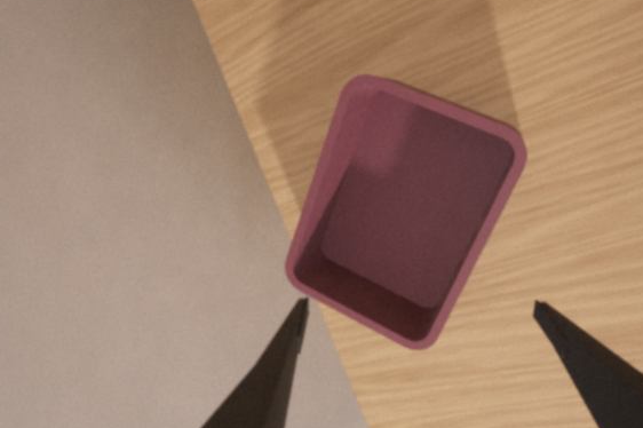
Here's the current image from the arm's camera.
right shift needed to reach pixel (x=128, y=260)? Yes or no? no
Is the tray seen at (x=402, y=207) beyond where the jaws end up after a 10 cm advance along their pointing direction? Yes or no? yes
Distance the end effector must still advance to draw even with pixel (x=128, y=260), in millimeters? Pixel (x=128, y=260): 304 mm.
